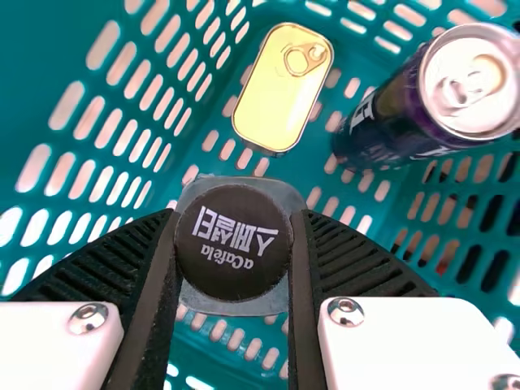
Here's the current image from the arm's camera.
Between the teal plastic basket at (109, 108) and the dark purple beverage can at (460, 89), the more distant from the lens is the teal plastic basket.
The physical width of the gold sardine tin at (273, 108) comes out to 54 millimetres.
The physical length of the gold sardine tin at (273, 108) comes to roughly 103 millimetres.
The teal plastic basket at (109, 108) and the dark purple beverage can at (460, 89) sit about 180 millimetres from each other.
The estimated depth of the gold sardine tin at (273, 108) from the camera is 246 millimetres.
